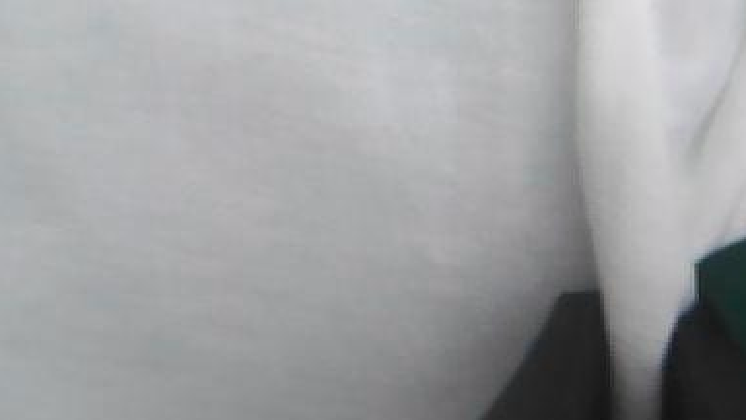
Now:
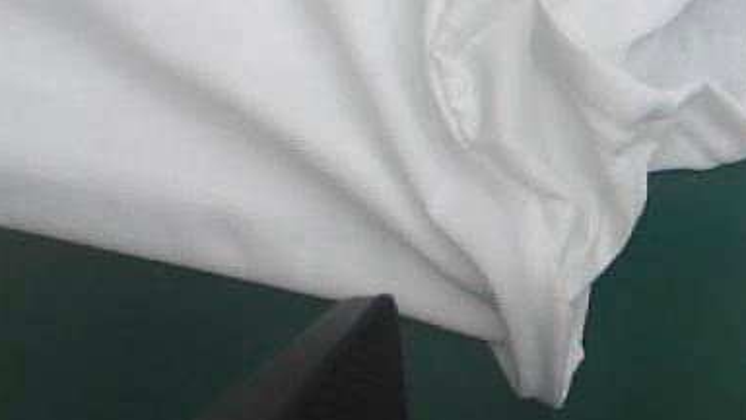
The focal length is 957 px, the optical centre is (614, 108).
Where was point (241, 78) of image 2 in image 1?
out of view
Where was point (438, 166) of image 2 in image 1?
out of view
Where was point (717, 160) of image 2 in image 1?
out of view
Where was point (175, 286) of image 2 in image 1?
out of view
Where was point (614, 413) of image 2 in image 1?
out of view
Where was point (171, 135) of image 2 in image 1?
out of view
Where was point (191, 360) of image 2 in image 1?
out of view
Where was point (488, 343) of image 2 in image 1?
out of view
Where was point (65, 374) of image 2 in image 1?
out of view
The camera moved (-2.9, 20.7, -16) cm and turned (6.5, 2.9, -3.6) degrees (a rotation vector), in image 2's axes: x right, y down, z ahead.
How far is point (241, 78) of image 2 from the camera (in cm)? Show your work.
Same point in image 1: out of view, so can't triangulate
Estimated depth ~ 25.8 cm
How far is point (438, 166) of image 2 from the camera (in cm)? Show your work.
Same point in image 1: out of view, so can't triangulate
Estimated depth ~ 25.1 cm
